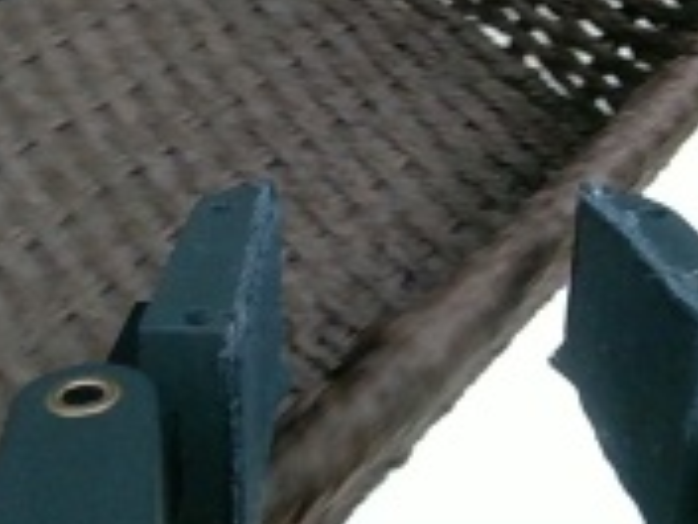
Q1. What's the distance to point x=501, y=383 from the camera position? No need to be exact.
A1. Around 24 centimetres

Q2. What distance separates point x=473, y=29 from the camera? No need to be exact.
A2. Around 29 centimetres

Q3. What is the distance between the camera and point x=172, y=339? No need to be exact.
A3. Around 7 centimetres

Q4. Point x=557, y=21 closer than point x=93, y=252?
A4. No

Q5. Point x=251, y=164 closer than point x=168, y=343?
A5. No

